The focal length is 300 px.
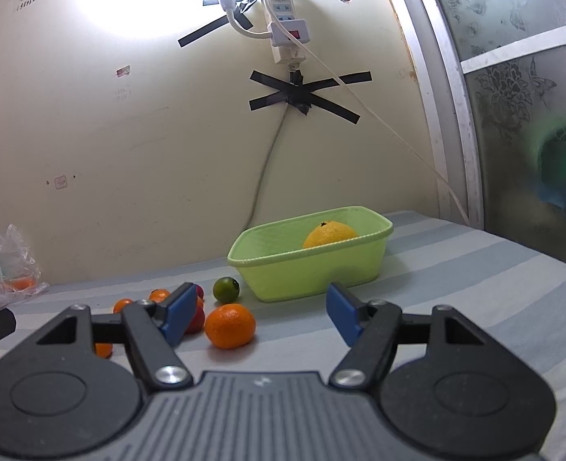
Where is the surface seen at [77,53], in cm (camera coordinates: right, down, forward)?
(-42.8, -37.2, 44.5)

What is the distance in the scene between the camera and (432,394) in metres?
0.05

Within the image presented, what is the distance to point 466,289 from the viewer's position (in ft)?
0.77

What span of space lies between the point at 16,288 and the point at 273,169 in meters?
0.61

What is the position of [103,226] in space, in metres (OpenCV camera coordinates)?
(-0.361, -0.006, 0.536)

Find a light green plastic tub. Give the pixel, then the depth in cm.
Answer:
[267, 258], 28.1 cm

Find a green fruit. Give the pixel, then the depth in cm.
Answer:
(225,290), 32.7 cm

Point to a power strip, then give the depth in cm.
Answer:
[288,25], 42.0 cm

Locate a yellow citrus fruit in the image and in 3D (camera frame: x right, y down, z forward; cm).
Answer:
[330, 233], at (4.9, 0.3, 30.8)

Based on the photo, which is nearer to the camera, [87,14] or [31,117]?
[87,14]

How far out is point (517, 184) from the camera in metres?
0.40

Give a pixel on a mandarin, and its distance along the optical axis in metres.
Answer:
(230, 326), 0.231 metres

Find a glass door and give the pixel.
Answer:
(531, 98)

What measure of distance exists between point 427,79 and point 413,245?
1.145 ft

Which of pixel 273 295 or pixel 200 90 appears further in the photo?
pixel 200 90

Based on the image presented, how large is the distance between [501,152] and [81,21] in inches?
34.59

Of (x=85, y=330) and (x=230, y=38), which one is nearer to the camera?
(x=85, y=330)

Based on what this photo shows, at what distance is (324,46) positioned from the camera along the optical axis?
496mm

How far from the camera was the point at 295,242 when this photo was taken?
17.69 inches

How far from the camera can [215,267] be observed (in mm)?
491

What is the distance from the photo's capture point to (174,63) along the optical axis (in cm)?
47.9

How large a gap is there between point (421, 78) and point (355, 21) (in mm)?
175

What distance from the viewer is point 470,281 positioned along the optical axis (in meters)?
0.24
